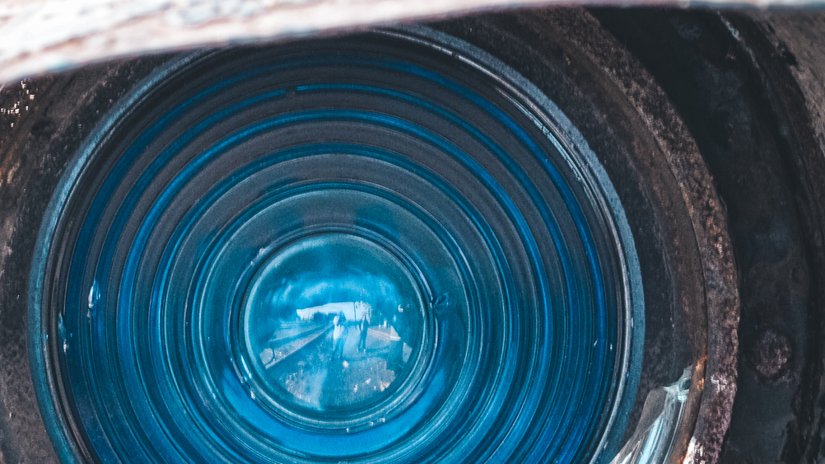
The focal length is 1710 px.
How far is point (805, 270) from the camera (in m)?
0.381
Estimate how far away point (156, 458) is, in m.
0.392
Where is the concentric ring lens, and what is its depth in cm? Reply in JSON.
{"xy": [332, 321], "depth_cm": 38.6}
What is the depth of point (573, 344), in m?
0.389
